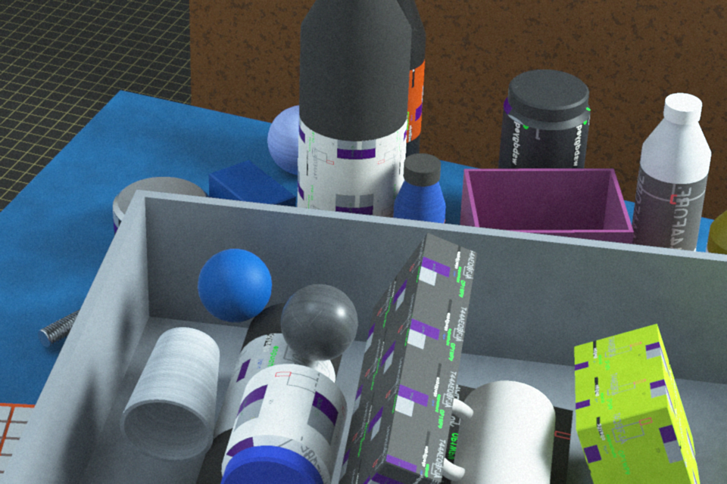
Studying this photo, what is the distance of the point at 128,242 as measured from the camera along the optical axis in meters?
1.466

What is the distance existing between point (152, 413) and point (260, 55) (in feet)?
2.420

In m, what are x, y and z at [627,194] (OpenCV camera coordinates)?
(0.272, -0.049, 1.970)

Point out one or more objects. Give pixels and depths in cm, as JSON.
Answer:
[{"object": "ball", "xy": [319, 322], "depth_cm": 137.7}]

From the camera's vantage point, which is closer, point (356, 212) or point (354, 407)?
point (354, 407)

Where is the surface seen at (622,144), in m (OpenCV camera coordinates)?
(0.263, -0.099, 1.941)

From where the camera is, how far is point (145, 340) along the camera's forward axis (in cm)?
154.3

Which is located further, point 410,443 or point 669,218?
point 669,218

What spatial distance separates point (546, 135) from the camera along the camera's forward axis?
1.618 m

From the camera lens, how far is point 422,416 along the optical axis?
1205 mm

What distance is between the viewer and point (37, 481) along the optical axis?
127.9cm

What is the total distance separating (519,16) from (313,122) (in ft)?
1.468

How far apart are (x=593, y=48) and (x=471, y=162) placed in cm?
19.8

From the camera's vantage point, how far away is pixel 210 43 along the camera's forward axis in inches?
80.85

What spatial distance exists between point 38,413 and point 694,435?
1.667ft

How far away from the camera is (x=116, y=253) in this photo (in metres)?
1.438

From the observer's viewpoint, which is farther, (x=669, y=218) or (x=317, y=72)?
(x=669, y=218)

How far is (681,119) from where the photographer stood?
1.582 meters
